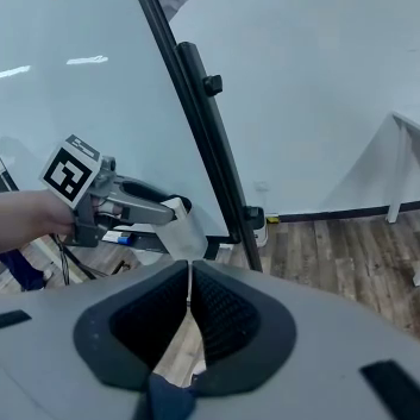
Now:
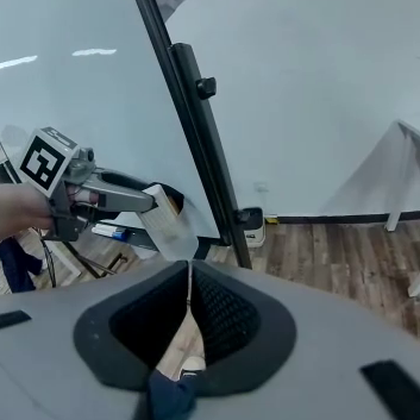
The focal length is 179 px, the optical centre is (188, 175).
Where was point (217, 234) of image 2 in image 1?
[226, 233]
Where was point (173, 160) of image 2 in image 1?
[180, 159]
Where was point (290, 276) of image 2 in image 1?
[295, 274]
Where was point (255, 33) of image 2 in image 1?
[248, 35]
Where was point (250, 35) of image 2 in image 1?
[243, 37]
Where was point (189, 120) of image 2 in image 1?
[197, 118]
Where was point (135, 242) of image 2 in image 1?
[140, 246]
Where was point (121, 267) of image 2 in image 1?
[124, 273]
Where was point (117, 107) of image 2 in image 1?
[121, 109]
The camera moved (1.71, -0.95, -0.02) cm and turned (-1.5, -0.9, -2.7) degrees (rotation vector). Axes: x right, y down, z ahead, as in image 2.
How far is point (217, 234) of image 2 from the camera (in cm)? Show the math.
Match in image 1: (226, 233)
Lens distortion: small
Without the rotation = (226, 233) rotated by (1.5, 0.9, 2.7) degrees = (226, 230)
Parallax in x = 226 - 217 = 9 px, too small to triangulate
Estimated depth ≈ 32.5 cm
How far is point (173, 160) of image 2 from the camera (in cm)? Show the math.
Match in image 1: (180, 159)
Lens distortion: small
Without the rotation = (180, 159) rotated by (1.5, 0.9, 2.7) degrees = (184, 154)
Parallax in x = 184 - 173 = 11 px
Pixels from centre = 184 - 188 = -4 px
Depth = (focal length · move right - pixels from centre · move ahead) / parallax = (179 · 1.71 - (-4) · (-0.02)) / 11 = (306.09 - 0.08) / 11 = 306.01 / 11 = 27.8 cm
